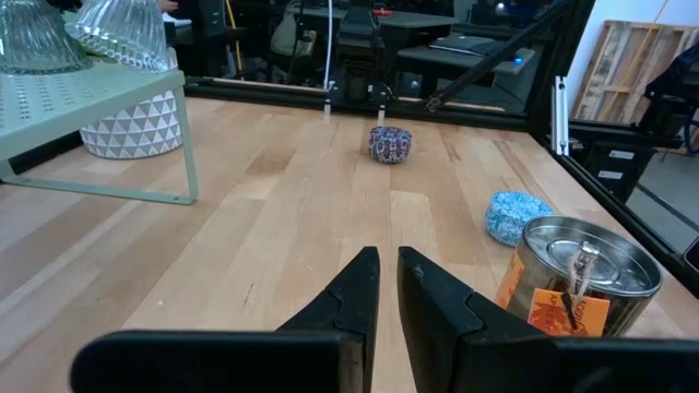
Q: In the camera's frame, with x right, y down, z forward, what is the (x, y, z) position of the wooden pallet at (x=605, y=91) in centimetres?
A: [247.5, -106.9, 342.4]
